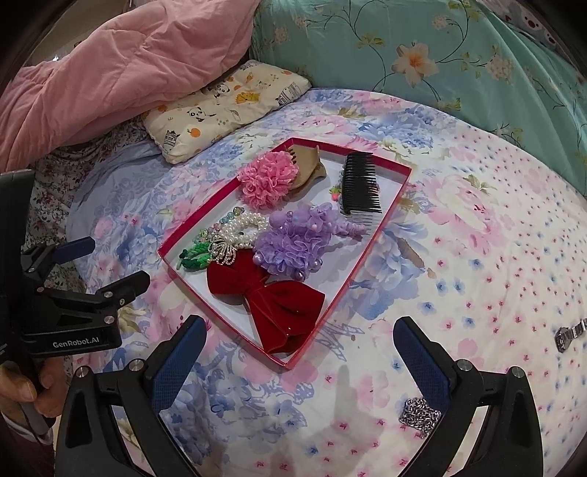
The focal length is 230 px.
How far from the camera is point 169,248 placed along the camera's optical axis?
0.856 feet

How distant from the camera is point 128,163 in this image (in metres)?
0.436

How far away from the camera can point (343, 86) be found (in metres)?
0.472

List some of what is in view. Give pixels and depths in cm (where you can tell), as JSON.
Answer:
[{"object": "shallow red tray", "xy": [381, 224], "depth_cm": 22.1}, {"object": "red velvet bow", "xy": [271, 293], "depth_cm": 20.8}, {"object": "silver watch", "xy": [570, 334]}, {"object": "purple flower clip", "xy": [293, 241], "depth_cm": 21.6}, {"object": "silver chain", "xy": [418, 410]}, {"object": "black comb", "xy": [361, 187], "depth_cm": 27.5}]

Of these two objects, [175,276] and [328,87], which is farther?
[328,87]

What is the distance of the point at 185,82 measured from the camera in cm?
38.8

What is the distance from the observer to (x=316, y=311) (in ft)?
0.636

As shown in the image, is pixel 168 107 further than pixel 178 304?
Yes

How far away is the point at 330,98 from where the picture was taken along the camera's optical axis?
482 mm

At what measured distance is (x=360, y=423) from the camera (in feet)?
0.468

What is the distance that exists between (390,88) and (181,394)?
2.186ft

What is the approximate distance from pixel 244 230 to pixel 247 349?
141 mm

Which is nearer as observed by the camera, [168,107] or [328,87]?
[168,107]

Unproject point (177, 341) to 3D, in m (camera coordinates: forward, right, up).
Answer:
(0.083, -0.052, -0.039)

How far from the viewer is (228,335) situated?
0.201 metres

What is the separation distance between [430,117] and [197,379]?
0.583 meters

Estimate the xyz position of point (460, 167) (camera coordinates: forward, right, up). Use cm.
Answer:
(30.1, 28.6, 14.8)

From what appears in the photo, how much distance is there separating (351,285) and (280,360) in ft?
0.338
